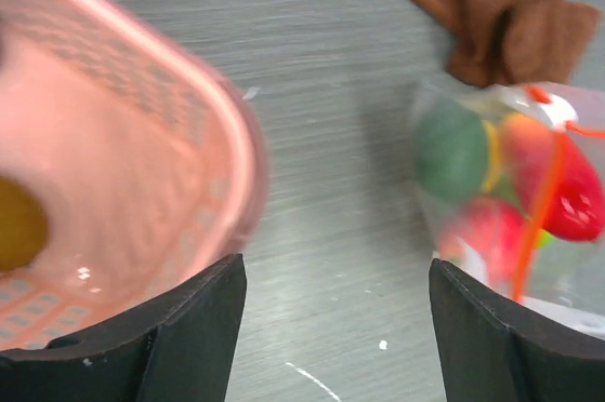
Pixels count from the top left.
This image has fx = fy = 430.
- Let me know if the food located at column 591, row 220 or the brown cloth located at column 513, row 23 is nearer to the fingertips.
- the food
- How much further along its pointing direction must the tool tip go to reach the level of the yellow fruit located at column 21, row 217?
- 10.0 cm
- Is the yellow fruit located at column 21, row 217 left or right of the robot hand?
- left
